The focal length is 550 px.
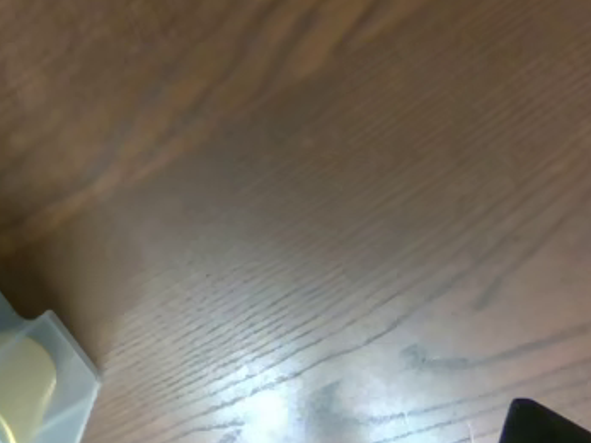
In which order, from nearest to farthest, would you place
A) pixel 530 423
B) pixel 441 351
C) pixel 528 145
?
pixel 530 423
pixel 528 145
pixel 441 351

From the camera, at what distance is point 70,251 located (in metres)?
0.34

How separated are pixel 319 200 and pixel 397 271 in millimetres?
67

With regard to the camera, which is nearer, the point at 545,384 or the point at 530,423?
the point at 530,423

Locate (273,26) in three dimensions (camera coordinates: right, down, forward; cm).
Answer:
(-1.3, -10.9, 31.2)

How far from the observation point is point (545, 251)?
0.35 metres

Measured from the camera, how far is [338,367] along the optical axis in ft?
1.20

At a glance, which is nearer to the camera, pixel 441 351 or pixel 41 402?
pixel 41 402

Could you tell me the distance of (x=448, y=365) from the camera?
1.203 ft

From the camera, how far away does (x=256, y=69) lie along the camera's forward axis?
31.7cm

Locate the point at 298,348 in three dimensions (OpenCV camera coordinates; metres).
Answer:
(0.001, 0.083, 0.361)

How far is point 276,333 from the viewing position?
1.174 feet

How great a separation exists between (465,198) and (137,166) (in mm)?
197

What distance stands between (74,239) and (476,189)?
0.25m

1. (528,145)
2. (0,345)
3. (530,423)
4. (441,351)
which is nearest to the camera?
(530,423)

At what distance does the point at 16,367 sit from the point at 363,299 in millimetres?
210

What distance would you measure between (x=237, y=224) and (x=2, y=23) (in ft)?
0.59

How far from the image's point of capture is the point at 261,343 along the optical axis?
36.0 cm

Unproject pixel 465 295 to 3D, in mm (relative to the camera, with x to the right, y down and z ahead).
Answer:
(104, 46, 355)

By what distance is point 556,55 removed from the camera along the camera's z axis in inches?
12.65

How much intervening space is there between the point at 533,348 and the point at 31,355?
312 millimetres

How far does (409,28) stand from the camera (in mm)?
315

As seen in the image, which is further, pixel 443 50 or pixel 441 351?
pixel 441 351
